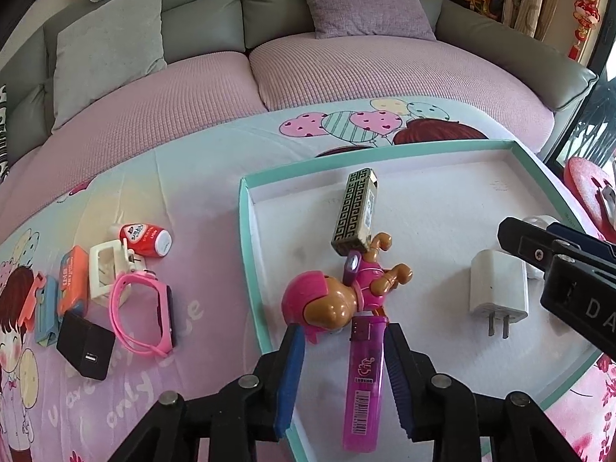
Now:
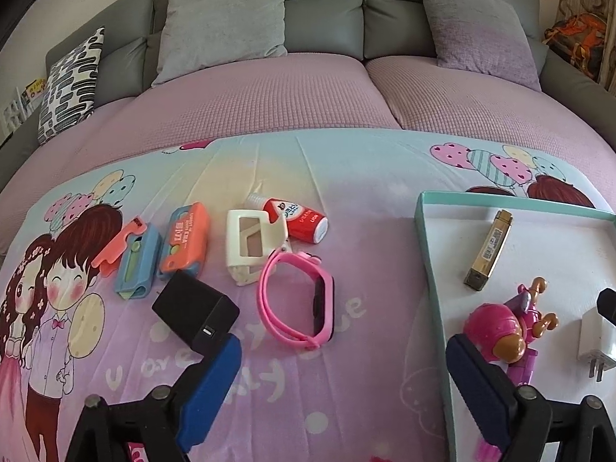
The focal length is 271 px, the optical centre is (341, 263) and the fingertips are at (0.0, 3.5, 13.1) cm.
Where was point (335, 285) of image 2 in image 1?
[172, 293]
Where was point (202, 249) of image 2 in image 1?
[83, 287]
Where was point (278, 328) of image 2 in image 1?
[131, 344]
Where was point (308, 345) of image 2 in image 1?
[154, 354]
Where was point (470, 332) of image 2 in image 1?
[286, 307]
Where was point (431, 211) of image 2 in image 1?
[260, 193]
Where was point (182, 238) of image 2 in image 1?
[67, 282]
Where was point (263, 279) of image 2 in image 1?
[111, 304]
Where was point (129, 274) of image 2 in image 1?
[42, 324]
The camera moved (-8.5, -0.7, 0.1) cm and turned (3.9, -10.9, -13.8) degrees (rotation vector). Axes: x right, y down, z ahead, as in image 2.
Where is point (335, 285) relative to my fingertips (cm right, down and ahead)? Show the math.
Match in image 1: (172, 293)
Lens distortion: too large to triangulate
Estimated depth ~ 19.2 cm
Right of the camera = (x - centre x) * depth / focal length = (335 - 341) * 19.2 / 271 = -0.4 cm
Down from the camera = (y - centre y) * depth / focal length = (285 - 263) * 19.2 / 271 = 1.6 cm
Offset = (right, down, depth) - fingertips = (-0.4, 1.6, 19.2) - (0.0, 3.5, 13.1) = (-0.4, -1.9, 6.1) cm
Between the fingers? no
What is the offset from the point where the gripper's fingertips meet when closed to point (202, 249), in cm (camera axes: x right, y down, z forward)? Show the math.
Match in image 1: (83, 287)
Lens distortion: too large to triangulate
Estimated depth ~ 19.5 cm
Right of the camera ~ -11.0 cm
Down from the camera ~ -1.1 cm
Offset = (right, down, depth) - fingertips = (-11.0, -1.1, 19.5) - (0.0, 3.5, 13.1) = (-11.0, -4.6, 6.4) cm
Between the fingers? no
